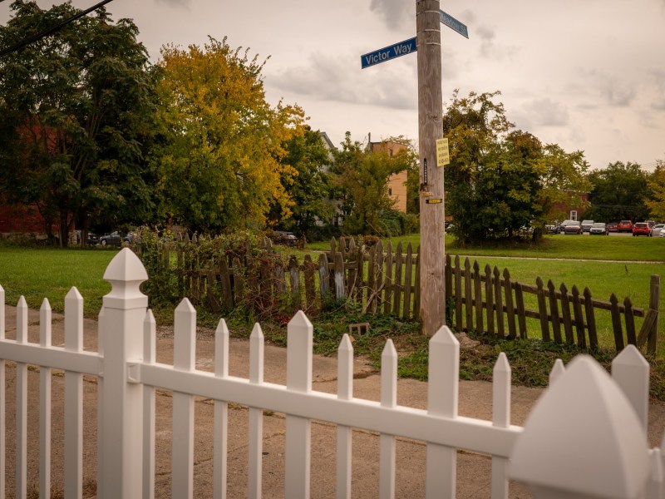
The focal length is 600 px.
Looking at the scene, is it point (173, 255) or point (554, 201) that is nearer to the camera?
point (173, 255)

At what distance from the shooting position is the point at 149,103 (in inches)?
1168

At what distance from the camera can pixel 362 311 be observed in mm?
8477

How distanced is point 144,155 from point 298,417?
32063 millimetres

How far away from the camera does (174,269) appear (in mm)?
9992

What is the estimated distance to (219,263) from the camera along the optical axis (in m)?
9.33

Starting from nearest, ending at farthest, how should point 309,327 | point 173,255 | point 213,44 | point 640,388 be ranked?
point 640,388
point 309,327
point 173,255
point 213,44

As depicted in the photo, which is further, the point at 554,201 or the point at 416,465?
the point at 554,201

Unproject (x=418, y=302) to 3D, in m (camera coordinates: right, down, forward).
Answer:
(1.19, 0.73, 8.31)

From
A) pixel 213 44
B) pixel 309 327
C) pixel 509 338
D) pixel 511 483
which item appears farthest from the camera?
pixel 213 44

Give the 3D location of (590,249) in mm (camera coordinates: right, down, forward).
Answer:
(14482, -23, 33688)

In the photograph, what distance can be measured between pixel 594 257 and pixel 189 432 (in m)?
28.5

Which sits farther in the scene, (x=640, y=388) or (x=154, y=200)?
(x=154, y=200)

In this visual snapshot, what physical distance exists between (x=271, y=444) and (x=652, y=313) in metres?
4.67

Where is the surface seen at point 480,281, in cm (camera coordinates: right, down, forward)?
(191, 41, 777)

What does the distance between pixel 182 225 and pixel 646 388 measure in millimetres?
31240

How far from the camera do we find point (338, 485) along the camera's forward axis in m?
2.03

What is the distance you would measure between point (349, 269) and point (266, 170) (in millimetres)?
20850

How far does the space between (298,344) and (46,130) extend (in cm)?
3391

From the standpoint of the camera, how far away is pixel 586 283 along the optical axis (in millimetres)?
16594

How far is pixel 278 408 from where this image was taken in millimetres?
2100

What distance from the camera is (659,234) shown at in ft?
199

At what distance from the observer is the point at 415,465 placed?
401 centimetres
